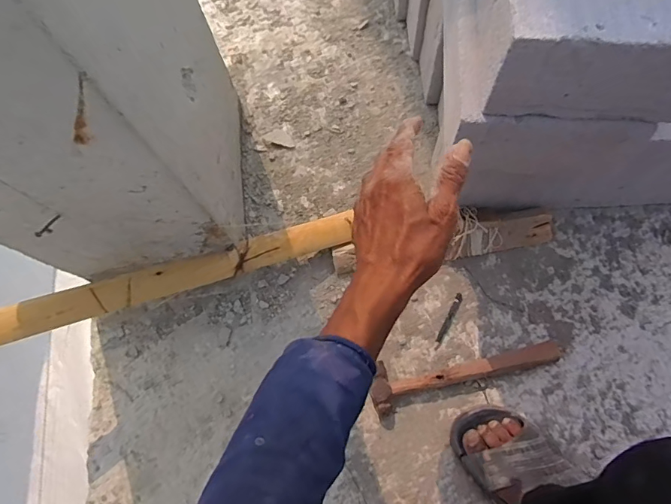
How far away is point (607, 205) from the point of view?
703mm

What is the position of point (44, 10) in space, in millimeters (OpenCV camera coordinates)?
(-164, -138, 269)

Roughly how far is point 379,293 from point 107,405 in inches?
21.54

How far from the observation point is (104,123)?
35.7 cm

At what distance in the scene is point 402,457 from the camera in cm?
62.0

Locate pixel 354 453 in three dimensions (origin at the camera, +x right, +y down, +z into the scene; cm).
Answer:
(2.8, 28.6, 62.3)

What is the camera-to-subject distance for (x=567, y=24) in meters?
0.336

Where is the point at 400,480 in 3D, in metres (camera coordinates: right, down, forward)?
(0.093, 0.320, 0.610)

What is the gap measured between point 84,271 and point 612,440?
79.9 cm

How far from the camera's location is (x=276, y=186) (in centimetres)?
75.1

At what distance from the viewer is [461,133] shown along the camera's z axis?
1.442ft

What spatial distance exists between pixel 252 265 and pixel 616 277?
1.876ft

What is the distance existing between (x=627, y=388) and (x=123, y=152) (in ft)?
2.350

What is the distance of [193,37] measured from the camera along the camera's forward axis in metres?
0.564

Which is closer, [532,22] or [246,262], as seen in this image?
[532,22]

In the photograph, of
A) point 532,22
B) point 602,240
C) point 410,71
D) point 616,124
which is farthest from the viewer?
point 410,71

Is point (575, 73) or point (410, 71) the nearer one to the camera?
point (575, 73)

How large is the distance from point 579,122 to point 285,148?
48.4 centimetres

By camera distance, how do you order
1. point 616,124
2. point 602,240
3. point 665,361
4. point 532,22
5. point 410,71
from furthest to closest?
point 410,71
point 602,240
point 665,361
point 616,124
point 532,22

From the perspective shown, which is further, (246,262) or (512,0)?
(246,262)

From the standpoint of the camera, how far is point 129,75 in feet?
1.207

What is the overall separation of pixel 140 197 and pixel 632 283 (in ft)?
2.335

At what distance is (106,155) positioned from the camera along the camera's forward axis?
400mm
